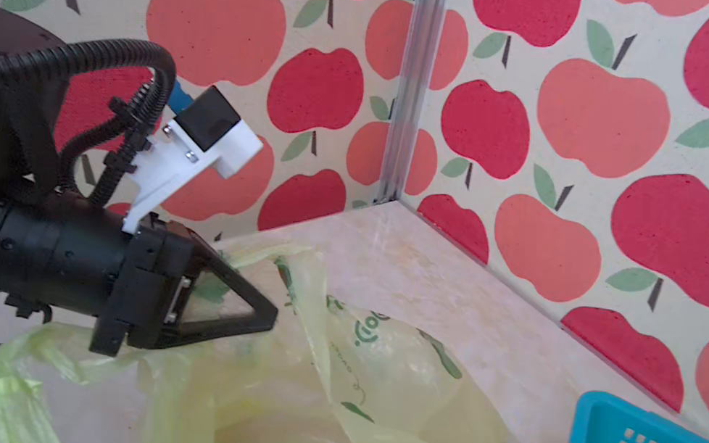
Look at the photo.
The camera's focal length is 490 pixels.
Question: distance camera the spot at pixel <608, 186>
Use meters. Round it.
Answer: approx. 0.67 meters

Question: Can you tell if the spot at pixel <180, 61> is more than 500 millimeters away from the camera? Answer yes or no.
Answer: yes

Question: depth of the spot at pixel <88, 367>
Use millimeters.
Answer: approx. 271 millimeters

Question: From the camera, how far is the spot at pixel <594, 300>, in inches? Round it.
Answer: approx. 28 inches

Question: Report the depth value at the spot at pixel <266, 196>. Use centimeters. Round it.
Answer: approx. 83 centimeters

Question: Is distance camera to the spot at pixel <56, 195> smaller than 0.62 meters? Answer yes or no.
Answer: yes

